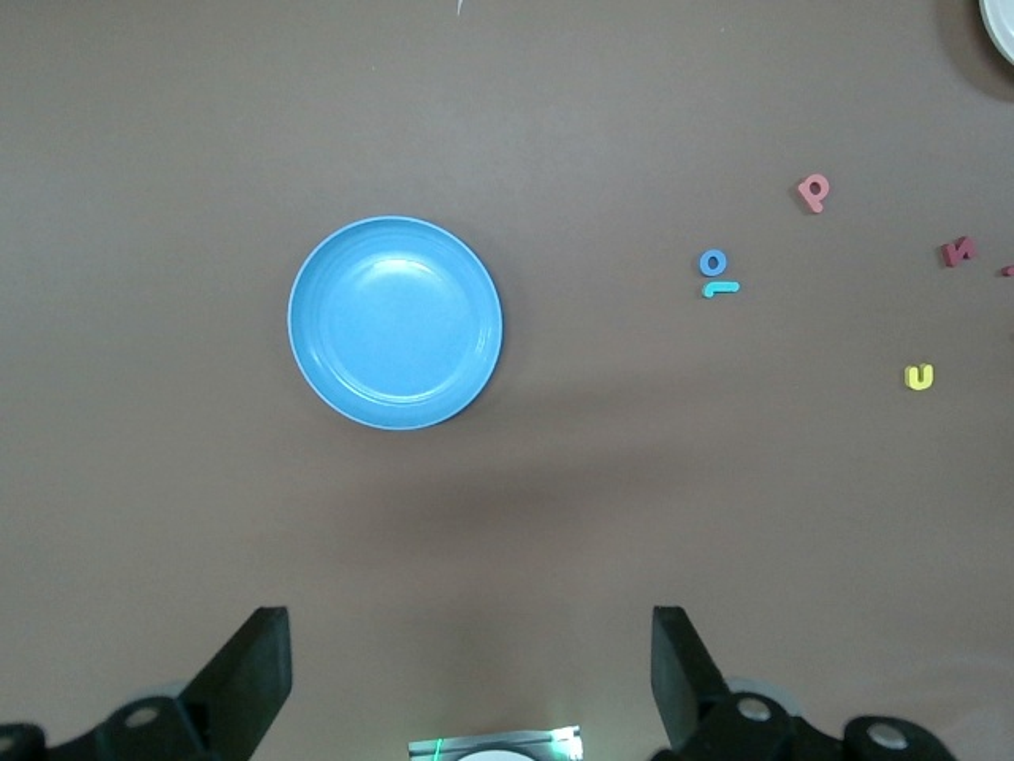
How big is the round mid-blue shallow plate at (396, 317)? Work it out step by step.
Actual size ≈ 19.6 cm
Opposite edges: (395, 216), (395, 428)
Size in the image = 428 - 216 = 212 px
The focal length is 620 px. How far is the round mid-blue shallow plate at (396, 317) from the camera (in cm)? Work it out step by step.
Distance from the camera = focal length * actual size / size in the image = 620 * 19.6 / 212 = 57.3 cm
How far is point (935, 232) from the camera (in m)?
0.57
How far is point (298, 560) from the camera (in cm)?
63.8
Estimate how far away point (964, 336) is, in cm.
59.6
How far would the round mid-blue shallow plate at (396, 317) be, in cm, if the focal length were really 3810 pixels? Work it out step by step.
Distance from the camera = focal length * actual size / size in the image = 3810 * 19.6 / 212 = 352.2 cm
